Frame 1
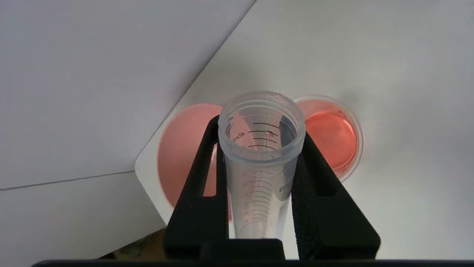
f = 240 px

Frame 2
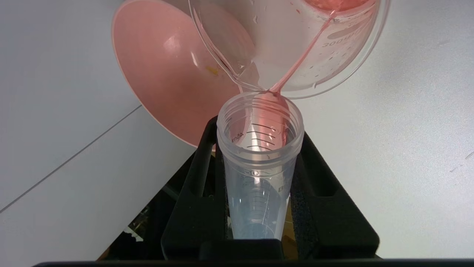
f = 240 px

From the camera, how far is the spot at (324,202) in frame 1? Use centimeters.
Looks like 7 cm.

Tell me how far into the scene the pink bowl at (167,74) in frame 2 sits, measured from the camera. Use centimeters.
The camera is 27 cm from the pink bowl at (167,74) in frame 2.

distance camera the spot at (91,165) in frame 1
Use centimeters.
Around 37 cm.

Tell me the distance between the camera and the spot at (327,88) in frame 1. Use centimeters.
Its depth is about 30 cm.

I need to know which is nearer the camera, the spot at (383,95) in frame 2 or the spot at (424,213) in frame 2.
The spot at (383,95) in frame 2.

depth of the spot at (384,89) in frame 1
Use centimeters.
27 cm, roughly.

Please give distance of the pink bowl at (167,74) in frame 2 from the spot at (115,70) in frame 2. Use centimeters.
11 cm

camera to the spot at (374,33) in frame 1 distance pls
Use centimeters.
Somewhere near 27 cm.

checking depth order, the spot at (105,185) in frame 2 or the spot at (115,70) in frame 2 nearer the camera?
The spot at (115,70) in frame 2 is in front.

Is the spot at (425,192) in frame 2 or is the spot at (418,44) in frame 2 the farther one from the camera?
The spot at (425,192) in frame 2, by depth.

